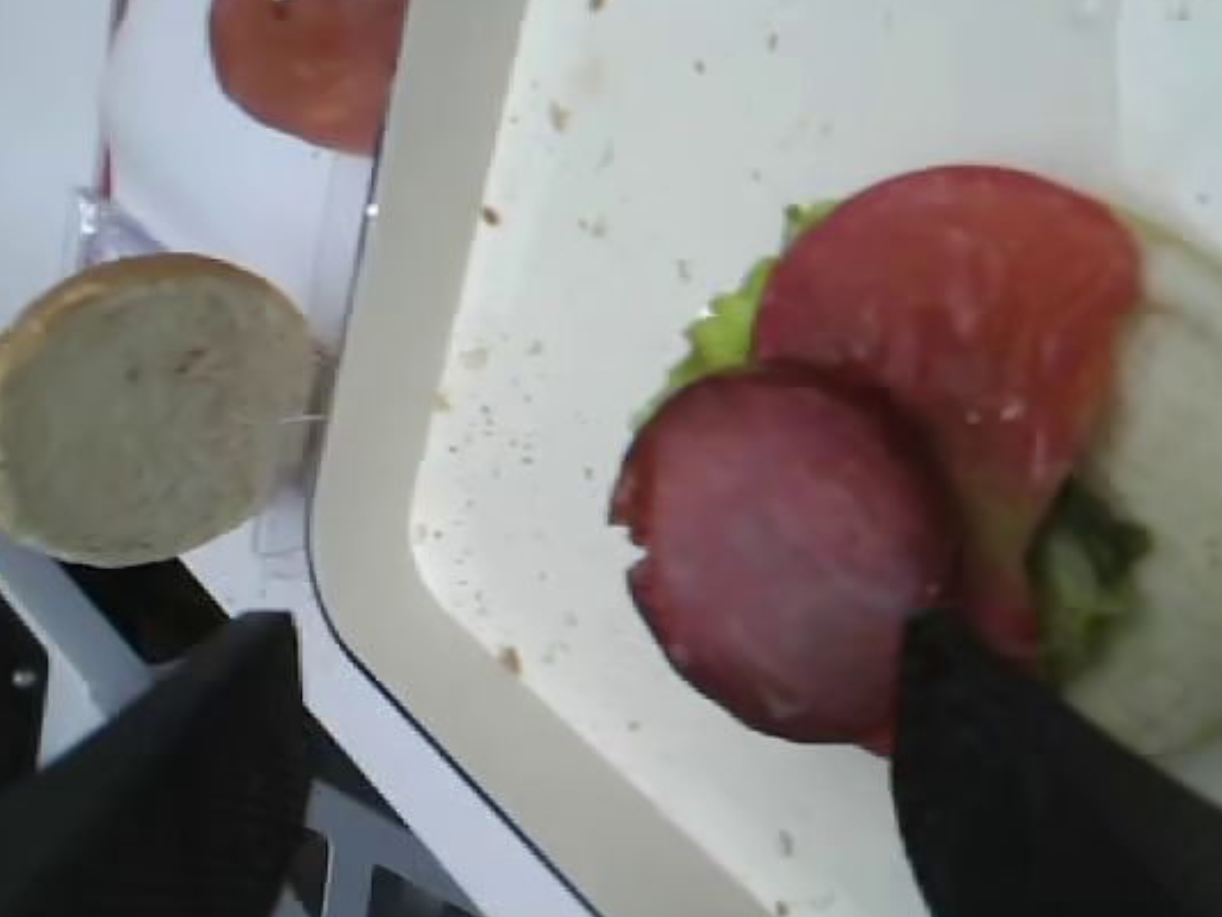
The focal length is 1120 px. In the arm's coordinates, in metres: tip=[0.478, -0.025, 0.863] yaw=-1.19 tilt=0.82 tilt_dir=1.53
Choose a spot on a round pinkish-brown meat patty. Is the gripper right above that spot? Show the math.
Round pinkish-brown meat patty: pixel (785, 549)
Going straight down, the gripper lands at: (851, 609)
Offset right in the picture: about -0.010 m
Offset up in the picture: about 0.007 m
Picture right, in the arm's axes = (cos(yaw), sin(yaw)) = (cos(-1.19), sin(-1.19)) = (0.372, -0.928)
Picture up, in the arm's axes = (-sin(yaw), cos(yaw)) = (0.928, 0.372)
Move = offset right * picture right + offset up * picture up = -0.010 * (0.372, -0.928) + 0.007 * (0.928, 0.372) = (0.003, 0.012) m
Goal = tip + move = (0.478, -0.025) + (0.003, 0.012) = (0.481, -0.013) m
Length of the move = sqrt(0.003^2 + 0.012^2) = 0.012 m
Lined up (within 0.02 m)? 0.012 < 0.02, so yes
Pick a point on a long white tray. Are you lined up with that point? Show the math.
Long white tray: pixel (416, 450)
Going straight down, the gripper lands at: (851, 609)
Offset right in the picture: about -0.142 m
Offset up in the picture: about 0.006 m
Picture right, in the arm's axes = (cos(yaw), sin(yaw)) = (cos(-1.19), sin(-1.19)) = (0.372, -0.928)
Picture up, in the arm's axes = (-sin(yaw), cos(yaw)) = (0.928, 0.372)
Move = offset right * picture right + offset up * picture up = -0.142 * (0.372, -0.928) + 0.006 * (0.928, 0.372) = (-0.047, 0.134) m
Goal = tip + move = (0.478, -0.025) + (-0.047, 0.134) = (0.431, 0.109) m
Length of the move = sqrt((-0.047)^2 + 0.134^2) = 0.142 m
Lined up (within 0.02 m)? 0.142 >= 0.02, so no
